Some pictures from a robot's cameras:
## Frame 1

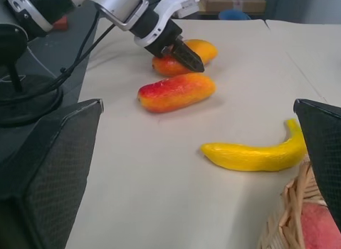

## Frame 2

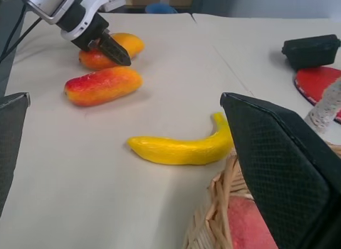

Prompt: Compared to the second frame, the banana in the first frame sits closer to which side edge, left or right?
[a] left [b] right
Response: b

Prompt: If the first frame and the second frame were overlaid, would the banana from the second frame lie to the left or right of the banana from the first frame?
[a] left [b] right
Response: a

